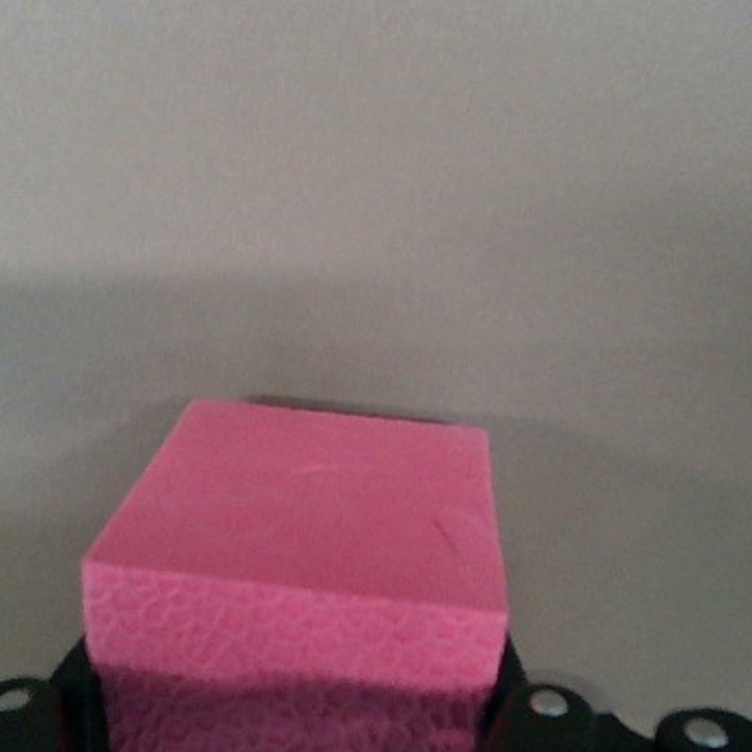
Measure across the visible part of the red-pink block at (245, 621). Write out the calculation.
Real size ≈ 5.8 cm
Opposite edges: (87, 621), (505, 621)
Size in the image = 505 − 87 = 418 px
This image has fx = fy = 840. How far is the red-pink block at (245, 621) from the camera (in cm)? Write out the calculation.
Depth = focal length × real size / size in the image = 840 × 5.8 / 418 = 11.7 cm
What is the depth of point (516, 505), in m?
0.19
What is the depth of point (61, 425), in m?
0.19
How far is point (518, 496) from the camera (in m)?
0.19
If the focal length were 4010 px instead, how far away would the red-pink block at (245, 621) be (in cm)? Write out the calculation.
Depth = focal length × real size / size in the image = 4010 × 5.8 / 418 = 55.6 cm
